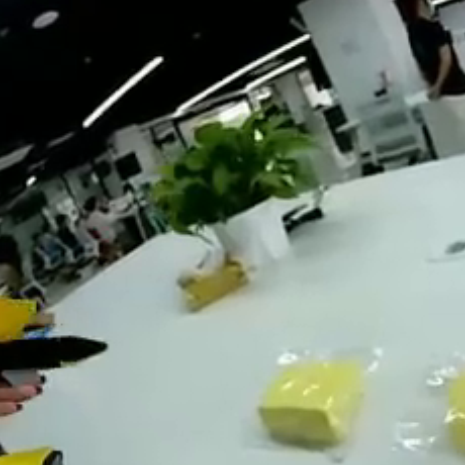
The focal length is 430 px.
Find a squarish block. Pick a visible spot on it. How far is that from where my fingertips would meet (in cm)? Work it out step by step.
Where the fingertips would meet: pixel (309, 441), depth: about 12.8 cm
Squarish block: pixel (310, 397), depth: about 38.0 cm
Ahead = object depth - fingertip depth = 38.0 - 12.8 = 25.2 cm
Right of the fingertips: about 2.2 cm
Down from the fingertips: about 6.4 cm
Distance = sqrt(ahead^2 + right^2 + down^2) = sqrt(25.2^2 + 2.2^2 + 6.4^2) = 26.1 cm
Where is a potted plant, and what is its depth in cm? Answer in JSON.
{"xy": [231, 184], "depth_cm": 79.6}
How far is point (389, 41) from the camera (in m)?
4.79
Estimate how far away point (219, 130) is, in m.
0.83
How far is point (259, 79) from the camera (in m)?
5.28
